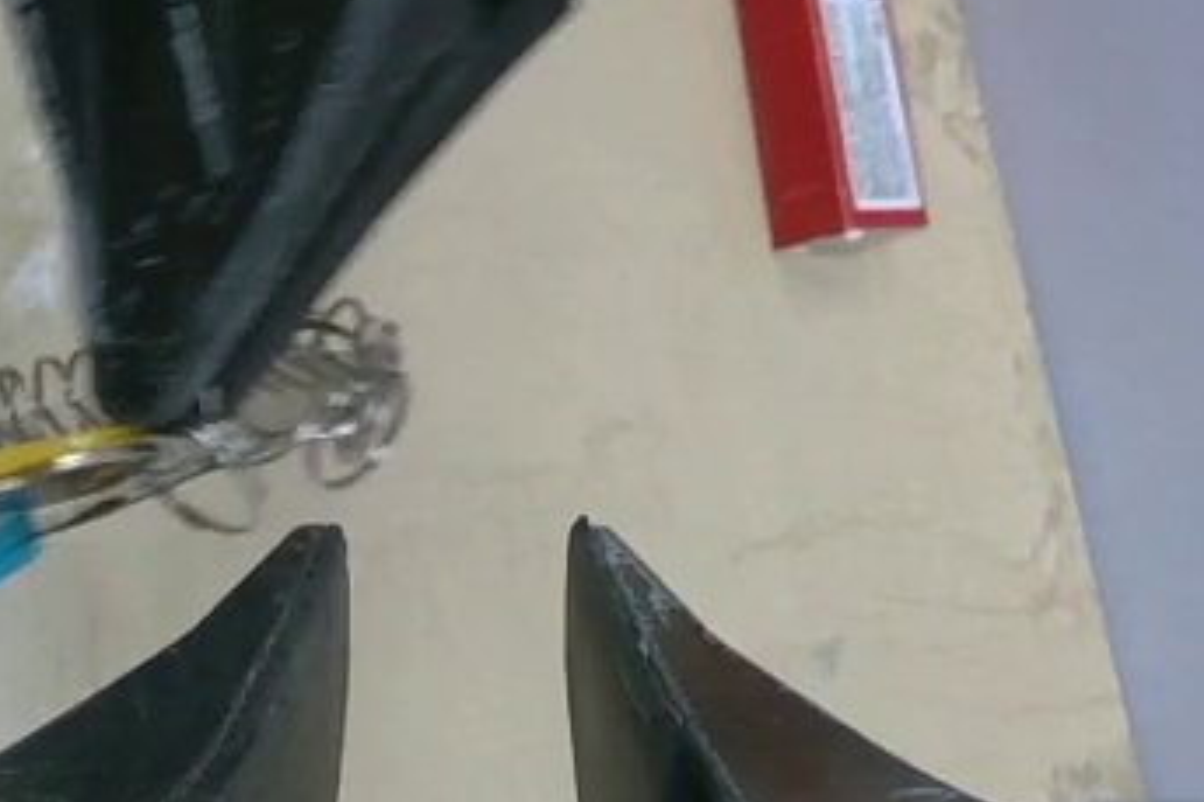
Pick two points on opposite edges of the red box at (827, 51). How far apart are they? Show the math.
True span ≈ 6.0 cm
Edge pixels: (748, 64), (893, 42)
Span in pixels = √((893 - 748)² + (64 - 42)²) = 147 px
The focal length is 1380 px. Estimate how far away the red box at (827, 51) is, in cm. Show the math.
Distance from the camera = focal length × true span / span in pixels = 1380 × 6.0 / 147 = 56.3 cm
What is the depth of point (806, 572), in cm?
56.2
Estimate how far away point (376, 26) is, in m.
0.150
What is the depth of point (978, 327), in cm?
63.7
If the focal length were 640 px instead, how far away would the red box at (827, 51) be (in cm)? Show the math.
Distance from the camera = focal length × true span / span in pixels = 640 × 6.0 / 147 = 26.1 cm
